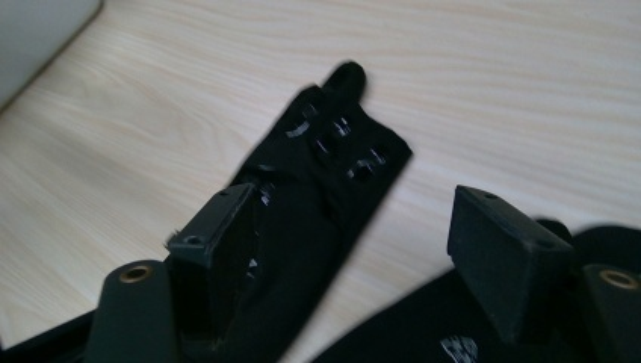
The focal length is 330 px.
**Question:** Which has the larger depth value, the surface at (528, 245) or the spot at (318, 182)?
**Answer:** the spot at (318, 182)

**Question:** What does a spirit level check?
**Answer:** Whether a surface is level or plumb.

**Question:** How much further away from here is the surface at (176, 55) than the surface at (242, 204)?
**Answer:** 8.7 inches

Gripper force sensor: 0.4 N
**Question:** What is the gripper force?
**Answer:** 0.4 N

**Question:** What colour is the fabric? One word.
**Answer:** Black

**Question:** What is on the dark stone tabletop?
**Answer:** The surface is pale with wood grain, not dark stone.

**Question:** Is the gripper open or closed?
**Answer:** It's open.

